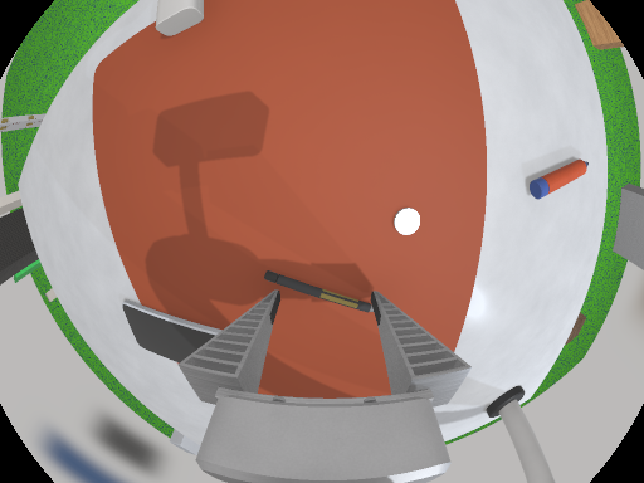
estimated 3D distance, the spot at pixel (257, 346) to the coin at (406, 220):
11.7 cm
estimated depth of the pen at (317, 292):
15.4 cm
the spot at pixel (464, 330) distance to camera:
18.0 cm
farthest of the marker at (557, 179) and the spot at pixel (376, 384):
The spot at pixel (376, 384)
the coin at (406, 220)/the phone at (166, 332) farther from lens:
The phone
